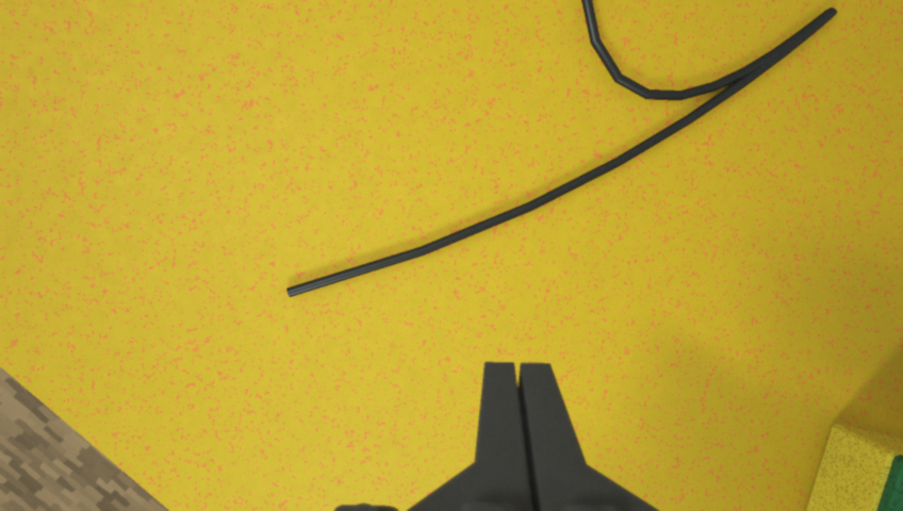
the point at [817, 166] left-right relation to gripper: right
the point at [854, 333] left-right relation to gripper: right
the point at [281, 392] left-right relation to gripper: left
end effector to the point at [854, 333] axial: 14.5 centimeters
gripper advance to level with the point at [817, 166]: 17.8 centimeters
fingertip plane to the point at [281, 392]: 10.6 centimeters
